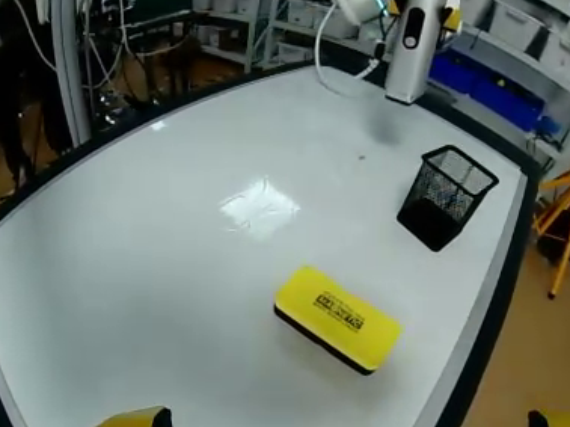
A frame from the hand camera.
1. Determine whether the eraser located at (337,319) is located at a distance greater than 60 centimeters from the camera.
no
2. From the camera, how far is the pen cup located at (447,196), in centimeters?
31.2
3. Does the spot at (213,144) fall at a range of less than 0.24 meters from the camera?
no
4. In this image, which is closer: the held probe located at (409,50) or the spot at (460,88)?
held probe located at (409,50)
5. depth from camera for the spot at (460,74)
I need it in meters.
1.565
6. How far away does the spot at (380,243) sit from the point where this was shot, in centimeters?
35.3
